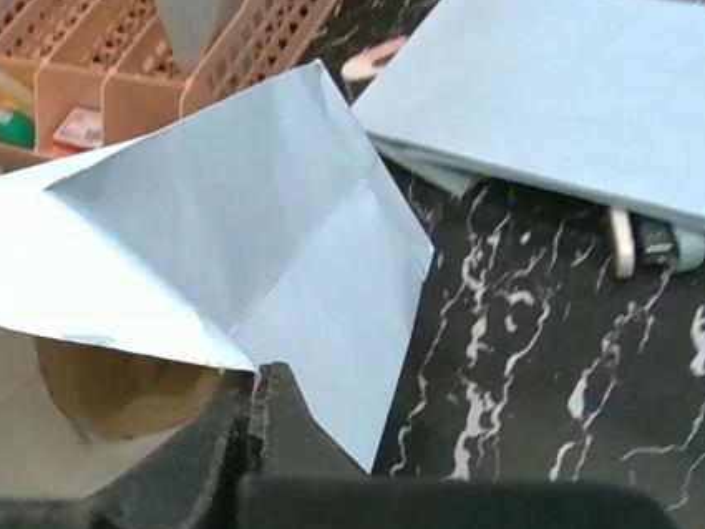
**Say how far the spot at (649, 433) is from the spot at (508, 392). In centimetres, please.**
Approximately 8.0 cm

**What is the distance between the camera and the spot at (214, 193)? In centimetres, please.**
Approximately 22.1 cm

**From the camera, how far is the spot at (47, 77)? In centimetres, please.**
Approximately 60.6 cm

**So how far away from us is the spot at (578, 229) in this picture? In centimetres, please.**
Approximately 50.0 cm

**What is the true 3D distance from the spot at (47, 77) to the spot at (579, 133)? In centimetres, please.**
Approximately 43.5 cm

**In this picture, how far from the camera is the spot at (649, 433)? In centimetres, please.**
Approximately 41.4 cm

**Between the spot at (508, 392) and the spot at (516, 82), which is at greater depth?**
The spot at (516, 82)

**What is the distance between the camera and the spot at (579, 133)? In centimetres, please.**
Approximately 49.5 cm

